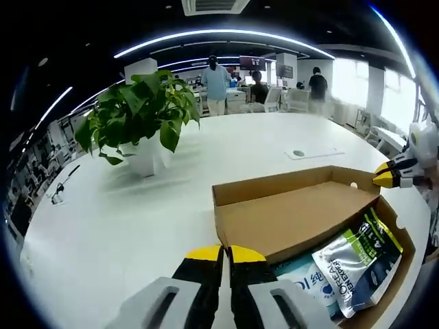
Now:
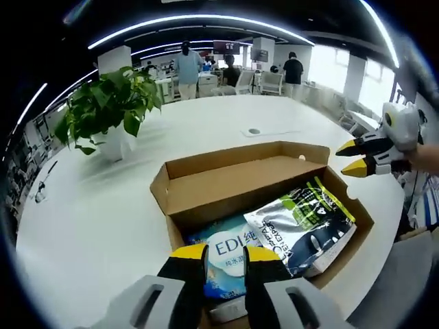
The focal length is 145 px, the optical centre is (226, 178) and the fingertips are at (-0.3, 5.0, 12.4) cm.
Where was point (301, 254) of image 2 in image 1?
[363, 291]
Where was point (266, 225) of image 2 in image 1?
[333, 265]
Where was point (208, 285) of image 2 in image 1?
out of view
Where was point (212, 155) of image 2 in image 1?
[263, 180]
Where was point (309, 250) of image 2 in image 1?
[368, 286]
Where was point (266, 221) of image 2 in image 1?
[333, 260]
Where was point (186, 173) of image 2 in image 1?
[234, 200]
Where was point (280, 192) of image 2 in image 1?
[343, 228]
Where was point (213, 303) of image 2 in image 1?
out of view
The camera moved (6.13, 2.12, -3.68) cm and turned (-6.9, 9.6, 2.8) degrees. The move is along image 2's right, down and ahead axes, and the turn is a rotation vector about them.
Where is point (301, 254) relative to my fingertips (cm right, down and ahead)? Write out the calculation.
In image 1: (363, 291)
Lens distortion: too large to triangulate
Depth by eye: about 14.8 cm
Right of the camera: about 9.5 cm
Down from the camera: about 9.6 cm
From the fingertips = (right, down, depth) - fingertips = (9.5, 9.6, 14.8) - (-0.3, 5.0, 12.4) = (9.8, 4.6, 2.4) cm
Between the fingers? no
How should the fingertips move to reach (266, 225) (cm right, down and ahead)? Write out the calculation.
In image 1: (333, 265)
Lens distortion: too large to triangulate
Depth by eye: about 19.2 cm
Right of the camera: about 5.6 cm
Down from the camera: about 6.6 cm
From the fingertips = (right, down, depth) - fingertips = (5.6, 6.6, 19.2) - (-0.3, 5.0, 12.4) = (5.9, 1.6, 6.8) cm
Between the fingers? no
